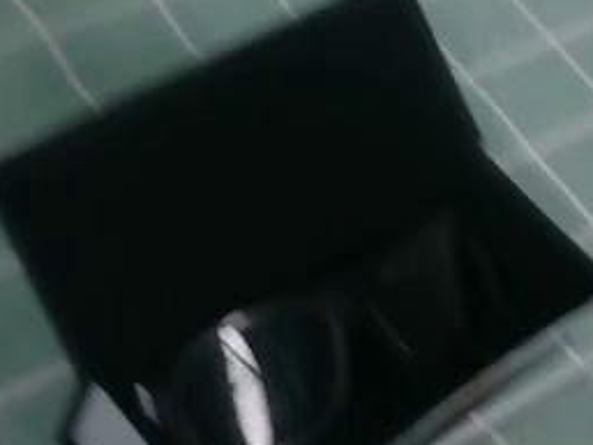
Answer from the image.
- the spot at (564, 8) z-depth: 52.0 centimeters.
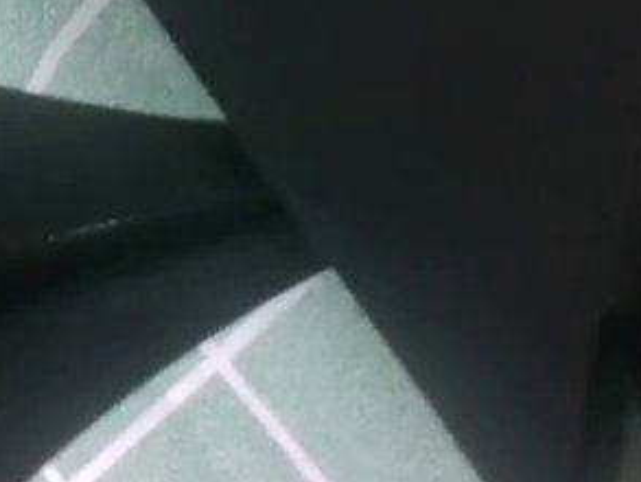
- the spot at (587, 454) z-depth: 12.8 centimeters.
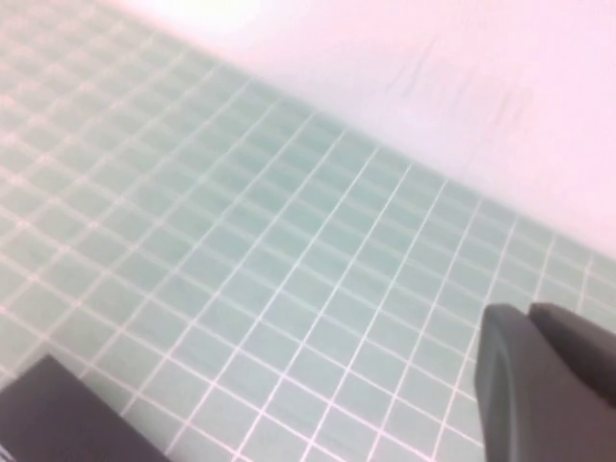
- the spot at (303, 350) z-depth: 54.0 centimeters.
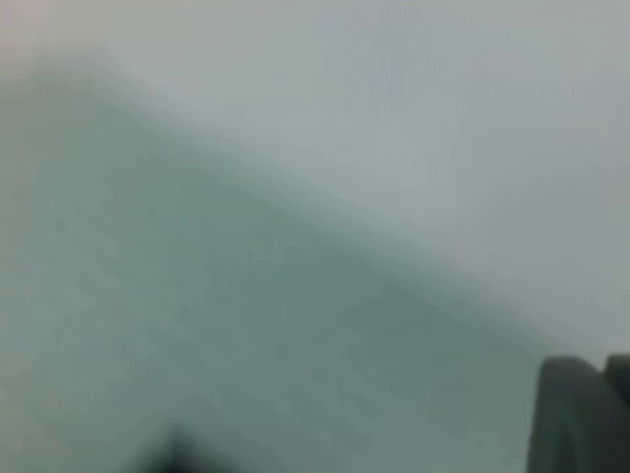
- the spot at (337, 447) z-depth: 53.4 centimeters.
